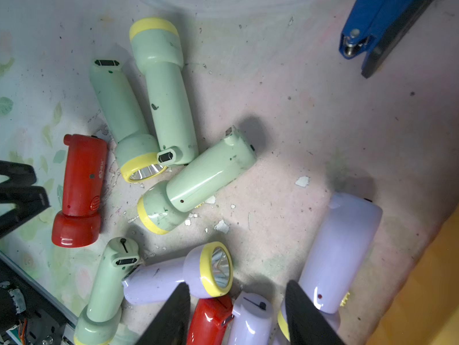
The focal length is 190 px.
Distance from the claw tips to the red flashlight @ column 76, row 228 is estimated at 23 centimetres.
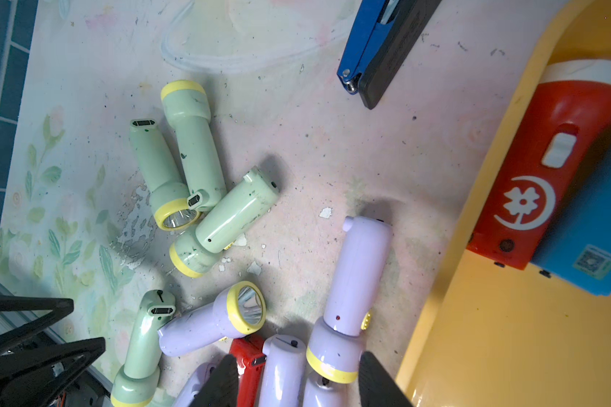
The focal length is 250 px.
Distance from the claw tips to the pale green flashlight @ column 197, row 247 is estimated at 17 centimetres.
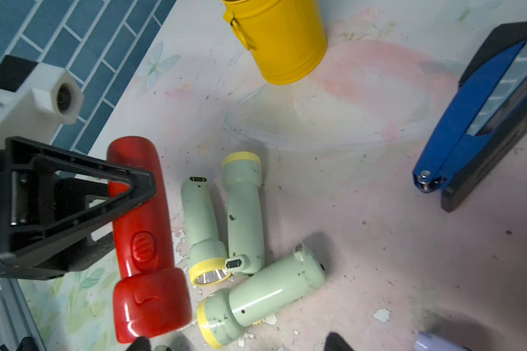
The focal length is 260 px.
Distance from the claw tips to the red flashlight is estimated at 6 centimetres.
